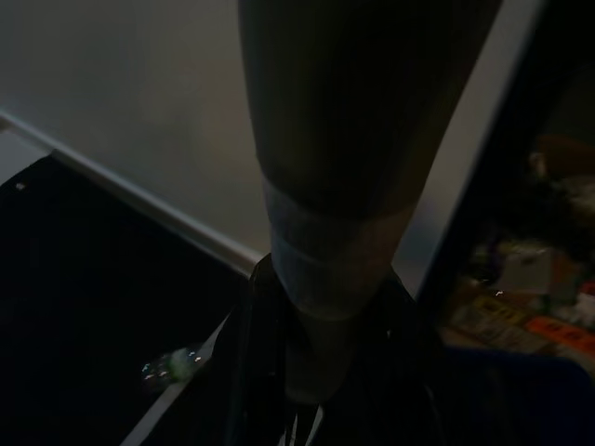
**Question:** At what distance from the camera does point 310,360 appear?
**Answer:** Roughly 8 centimetres.

**Question:** What's the camera depth reading for point 268,325?
**Answer:** Roughly 7 centimetres.

**Question:** Quick one: point 520,313 or point 278,193, which is farther out from the camera?
**Answer:** Point 520,313.

**Question:** Next, the distance between point 349,288 and point 278,193.
**Answer:** Roughly 2 centimetres.

